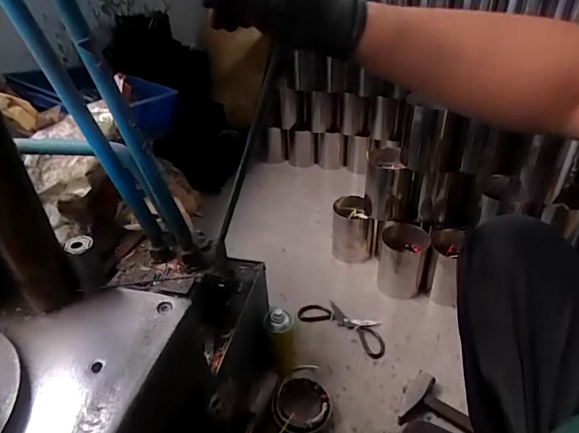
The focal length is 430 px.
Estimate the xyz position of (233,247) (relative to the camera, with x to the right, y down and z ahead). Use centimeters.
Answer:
(-17.0, 9.6, 132.7)

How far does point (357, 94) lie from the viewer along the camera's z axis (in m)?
1.524

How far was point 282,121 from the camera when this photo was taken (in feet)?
5.597

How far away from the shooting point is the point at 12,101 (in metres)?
0.908

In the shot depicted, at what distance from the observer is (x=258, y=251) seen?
4.343ft

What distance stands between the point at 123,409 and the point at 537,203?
0.888 m

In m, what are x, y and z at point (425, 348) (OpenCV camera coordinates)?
(0.321, 0.312, 1.023)

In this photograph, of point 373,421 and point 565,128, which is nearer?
point 565,128

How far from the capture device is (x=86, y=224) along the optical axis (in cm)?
77.4

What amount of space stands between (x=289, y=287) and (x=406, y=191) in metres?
0.416

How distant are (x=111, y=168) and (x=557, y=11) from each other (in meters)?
1.219

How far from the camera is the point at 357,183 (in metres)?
1.707

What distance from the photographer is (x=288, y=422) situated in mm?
836

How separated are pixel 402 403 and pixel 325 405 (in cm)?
16.7

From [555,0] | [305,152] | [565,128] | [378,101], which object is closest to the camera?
[565,128]

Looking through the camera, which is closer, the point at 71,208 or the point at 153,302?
the point at 153,302

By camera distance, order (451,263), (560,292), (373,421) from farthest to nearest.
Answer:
(451,263) → (373,421) → (560,292)

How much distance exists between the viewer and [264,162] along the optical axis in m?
1.778

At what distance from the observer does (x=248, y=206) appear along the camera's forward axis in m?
1.518

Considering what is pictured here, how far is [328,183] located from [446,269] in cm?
69.0

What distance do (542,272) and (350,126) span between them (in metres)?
1.143

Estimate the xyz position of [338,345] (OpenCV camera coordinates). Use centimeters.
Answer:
(11.7, 30.6, 102.3)

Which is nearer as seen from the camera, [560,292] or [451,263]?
[560,292]
